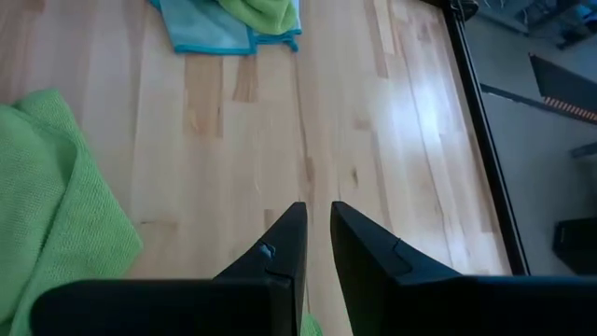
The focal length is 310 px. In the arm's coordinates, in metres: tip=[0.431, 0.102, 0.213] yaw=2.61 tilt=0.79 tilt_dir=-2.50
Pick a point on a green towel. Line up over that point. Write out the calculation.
Green towel: at (69, 238)
Spot straight below the gripper: (227, 257)
Offset right in the image ≈ -0.127 m
Offset up in the image ≈ 0.008 m
Image right, in the arm's axes = (cos(yaw), sin(yaw)) = (cos(2.61), sin(2.61)) = (-0.862, 0.507)
Image up, in the arm's axes = (-sin(yaw), cos(yaw)) = (-0.507, -0.862)
Move = offset right × image right + offset up × image up = -0.127 × (-0.862, 0.507) + 0.008 × (-0.507, -0.862) = (0.105, -0.071) m
Target = tip + move = (0.431, 0.102) + (0.105, -0.071) = (0.536, 0.031) m
Length of the move = √(0.105² + (-0.071)²) = 0.127 m
Lined up before moving (within 0.02 m)? 0.127 ≥ 0.02, so no
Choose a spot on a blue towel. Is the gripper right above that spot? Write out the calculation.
Blue towel: at (206, 32)
Spot straight below the gripper: (227, 257)
Offset right in the image ≈ -0.048 m
Offset up in the image ≈ 0.254 m
Image right, in the arm's axes = (cos(yaw), sin(yaw)) = (cos(2.61), sin(2.61)) = (-0.862, 0.507)
Image up, in the arm's axes = (-sin(yaw), cos(yaw)) = (-0.507, -0.862)
Move = offset right × image right + offset up × image up = -0.048 × (-0.862, 0.507) + 0.254 × (-0.507, -0.862) = (-0.087, -0.243) m
Target = tip + move = (0.431, 0.102) + (-0.087, -0.243) = (0.344, -0.141) m
Length of the move = √((-0.087)² + (-0.243)²) = 0.258 m
Lined up (within 0.02 m)? 0.258 ≥ 0.02, so no
